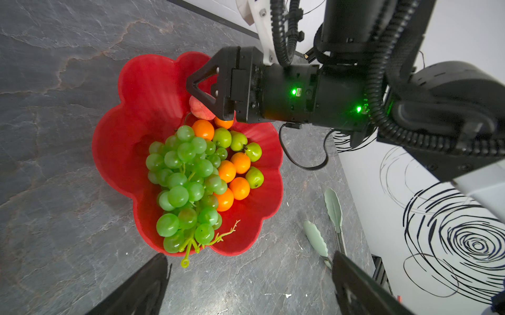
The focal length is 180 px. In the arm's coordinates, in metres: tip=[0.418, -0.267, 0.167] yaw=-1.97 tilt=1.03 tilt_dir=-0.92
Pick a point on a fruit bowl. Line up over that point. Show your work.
Fruit bowl: pixel (150, 114)
Where the gripper would land: (182, 250)
Offset right in the image ≈ -0.042 m
Offset up in the image ≈ 0.142 m
Image right, in the arm's axes = (cos(yaw), sin(yaw)) = (cos(-1.97), sin(-1.97)) = (-0.389, -0.921)
Image up, in the arm's axes = (-sin(yaw), cos(yaw)) = (0.921, -0.389)
Move = offset right · image right + offset up · image up = -0.042 · (-0.389, -0.921) + 0.142 · (0.921, -0.389) = (0.147, -0.017) m
Goal = tip + move = (0.418, -0.267) + (0.147, -0.017) = (0.565, -0.284) m
Distance to move = √(0.147² + (-0.017)²) = 0.148 m
Lined up to begin with (within 0.02 m)? 0.148 ≥ 0.02, so no
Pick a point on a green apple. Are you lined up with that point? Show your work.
Green apple: pixel (255, 177)
Where the gripper would land: (182, 250)
Offset right in the image ≈ 0.112 m
Offset up in the image ≈ 0.089 m
Image right, in the arm's axes = (cos(yaw), sin(yaw)) = (cos(-1.97), sin(-1.97)) = (-0.389, -0.921)
Image up, in the arm's axes = (-sin(yaw), cos(yaw)) = (0.921, -0.389)
Move = offset right · image right + offset up · image up = 0.112 · (-0.389, -0.921) + 0.089 · (0.921, -0.389) = (0.038, -0.138) m
Goal = tip + move = (0.418, -0.267) + (0.038, -0.138) = (0.456, -0.405) m
Distance to move = √(0.038² + (-0.138)²) = 0.143 m
Lined up (within 0.02 m)? 0.143 ≥ 0.02, so no
